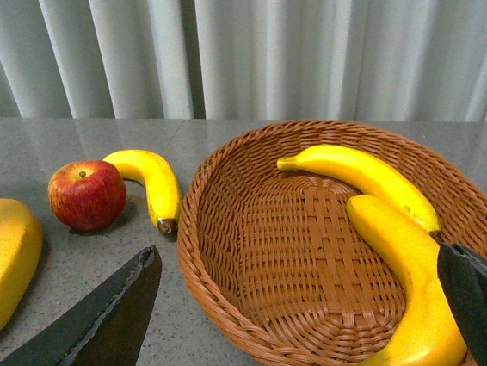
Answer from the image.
[request] What's the remaining forward stroke to the apple? Use millimetres.
[reply] 200 mm.
[request] In this image, how far are the gripper's fingertips from the banana basket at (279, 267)? Use millimetres.
[reply] 202 mm.
[request] Is the apple on the gripper's right or left side?
[reply] Left.
